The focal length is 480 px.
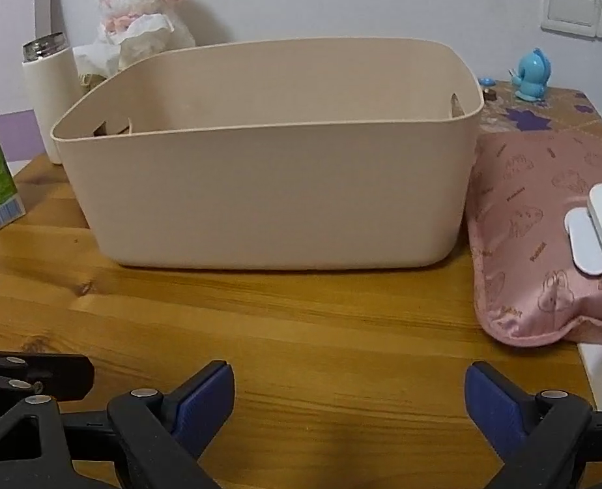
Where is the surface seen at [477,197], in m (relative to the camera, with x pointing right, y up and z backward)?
(0.127, 0.034, -0.336)

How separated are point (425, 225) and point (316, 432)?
14.2cm

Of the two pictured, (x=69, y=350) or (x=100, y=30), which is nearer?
(x=69, y=350)

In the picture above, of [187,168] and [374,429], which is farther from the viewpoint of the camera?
[187,168]

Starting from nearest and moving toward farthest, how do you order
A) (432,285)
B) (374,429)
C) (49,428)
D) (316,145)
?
1. (49,428)
2. (374,429)
3. (316,145)
4. (432,285)

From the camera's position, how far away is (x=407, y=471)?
222mm

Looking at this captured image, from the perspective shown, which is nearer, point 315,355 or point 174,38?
point 315,355

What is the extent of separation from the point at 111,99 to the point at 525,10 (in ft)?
1.829

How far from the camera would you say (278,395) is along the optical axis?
269 mm

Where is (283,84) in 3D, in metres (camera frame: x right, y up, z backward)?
(-0.019, 0.153, -0.451)

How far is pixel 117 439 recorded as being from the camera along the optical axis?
8.1 centimetres

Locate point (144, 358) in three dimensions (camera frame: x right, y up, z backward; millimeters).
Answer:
(-102, -72, -298)

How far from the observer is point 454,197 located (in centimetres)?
29.1

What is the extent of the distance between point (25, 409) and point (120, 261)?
0.295 meters

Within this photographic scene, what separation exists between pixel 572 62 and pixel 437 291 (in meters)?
0.521

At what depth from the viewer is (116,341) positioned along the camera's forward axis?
31.3 cm

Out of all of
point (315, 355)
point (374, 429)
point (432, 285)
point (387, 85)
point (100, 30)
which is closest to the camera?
point (374, 429)

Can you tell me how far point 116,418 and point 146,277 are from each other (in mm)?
291

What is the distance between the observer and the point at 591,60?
599 millimetres

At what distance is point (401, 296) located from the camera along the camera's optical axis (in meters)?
0.321

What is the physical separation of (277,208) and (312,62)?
202mm

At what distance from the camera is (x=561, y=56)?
0.610 metres

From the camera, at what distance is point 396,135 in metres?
0.259
